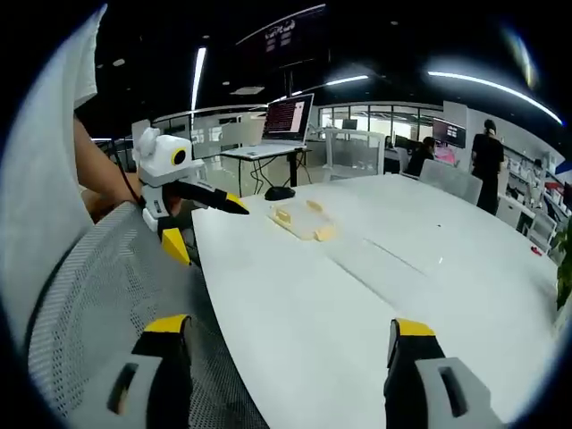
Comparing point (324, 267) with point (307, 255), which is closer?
point (324, 267)

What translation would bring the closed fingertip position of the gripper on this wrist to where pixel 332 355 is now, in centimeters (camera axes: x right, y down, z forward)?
(4.0, 8.6, 4.3)

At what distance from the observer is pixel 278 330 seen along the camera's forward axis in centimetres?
20.6

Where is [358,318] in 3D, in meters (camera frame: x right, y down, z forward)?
(0.093, 0.117, 0.211)

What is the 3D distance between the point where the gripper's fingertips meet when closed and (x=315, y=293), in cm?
13.8

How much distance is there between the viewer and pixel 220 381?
0.472 ft

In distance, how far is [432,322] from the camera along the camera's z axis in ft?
0.584

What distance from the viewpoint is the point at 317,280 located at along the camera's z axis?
0.280 m

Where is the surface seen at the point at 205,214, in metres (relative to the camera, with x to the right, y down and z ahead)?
(-0.240, -0.039, 0.518)

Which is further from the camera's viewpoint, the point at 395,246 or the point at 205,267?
the point at 395,246

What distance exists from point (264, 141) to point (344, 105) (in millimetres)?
5047

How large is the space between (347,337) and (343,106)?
19.294 ft

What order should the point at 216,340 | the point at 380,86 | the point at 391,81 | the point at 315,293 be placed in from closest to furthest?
the point at 216,340 < the point at 315,293 < the point at 391,81 < the point at 380,86

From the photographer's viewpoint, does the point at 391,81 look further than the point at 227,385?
Yes

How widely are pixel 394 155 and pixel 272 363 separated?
2873 mm

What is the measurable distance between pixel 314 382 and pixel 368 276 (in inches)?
7.37

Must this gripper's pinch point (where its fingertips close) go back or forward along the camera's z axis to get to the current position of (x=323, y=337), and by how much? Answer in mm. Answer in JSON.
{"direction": "forward", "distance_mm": 66}

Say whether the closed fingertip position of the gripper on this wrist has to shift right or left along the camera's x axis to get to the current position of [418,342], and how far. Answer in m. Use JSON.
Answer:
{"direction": "right", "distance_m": 0.055}

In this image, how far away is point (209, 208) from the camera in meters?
0.558

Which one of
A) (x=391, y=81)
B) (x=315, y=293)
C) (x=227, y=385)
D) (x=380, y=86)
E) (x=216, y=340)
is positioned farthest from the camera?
(x=380, y=86)

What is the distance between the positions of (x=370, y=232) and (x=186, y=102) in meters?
5.758

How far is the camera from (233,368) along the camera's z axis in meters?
0.161

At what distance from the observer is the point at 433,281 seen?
0.242m

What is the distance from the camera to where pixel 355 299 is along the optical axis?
240mm

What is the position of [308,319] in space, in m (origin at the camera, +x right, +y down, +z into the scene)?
(0.028, 0.116, 0.218)

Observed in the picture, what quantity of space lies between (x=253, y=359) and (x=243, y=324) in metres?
0.052

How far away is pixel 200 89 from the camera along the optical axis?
3.450 m
